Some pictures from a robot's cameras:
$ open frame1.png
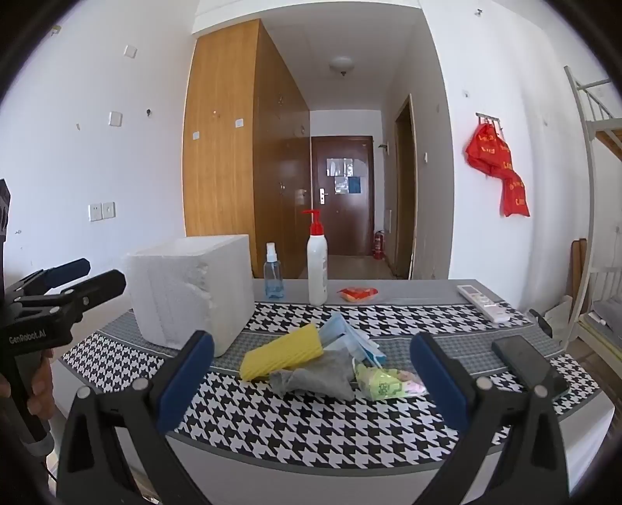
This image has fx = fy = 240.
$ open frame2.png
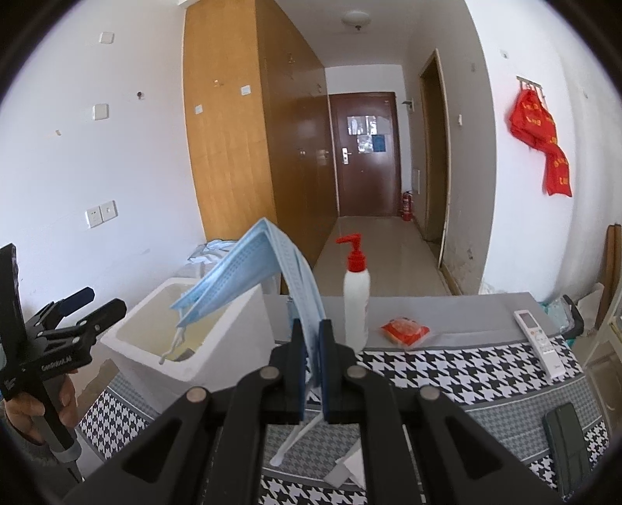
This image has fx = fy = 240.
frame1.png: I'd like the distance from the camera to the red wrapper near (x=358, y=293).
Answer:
0.505 metres
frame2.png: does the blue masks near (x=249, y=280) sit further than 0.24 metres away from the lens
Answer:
No
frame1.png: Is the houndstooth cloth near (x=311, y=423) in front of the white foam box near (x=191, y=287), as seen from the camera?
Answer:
Yes
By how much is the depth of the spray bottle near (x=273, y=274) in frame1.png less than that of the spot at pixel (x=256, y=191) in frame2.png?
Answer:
0.849 metres
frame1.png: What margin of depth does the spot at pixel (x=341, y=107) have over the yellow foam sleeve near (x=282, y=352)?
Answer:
3.084 metres
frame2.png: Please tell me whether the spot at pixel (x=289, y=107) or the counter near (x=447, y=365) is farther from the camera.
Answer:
The spot at pixel (x=289, y=107)
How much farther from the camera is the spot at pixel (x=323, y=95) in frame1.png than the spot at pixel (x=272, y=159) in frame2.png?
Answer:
1.579 metres
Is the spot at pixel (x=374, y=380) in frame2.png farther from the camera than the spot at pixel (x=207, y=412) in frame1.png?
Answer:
No
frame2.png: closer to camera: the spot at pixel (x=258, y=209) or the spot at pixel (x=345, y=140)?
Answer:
The spot at pixel (x=258, y=209)
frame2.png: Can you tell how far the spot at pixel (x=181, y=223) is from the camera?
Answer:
1.366 metres
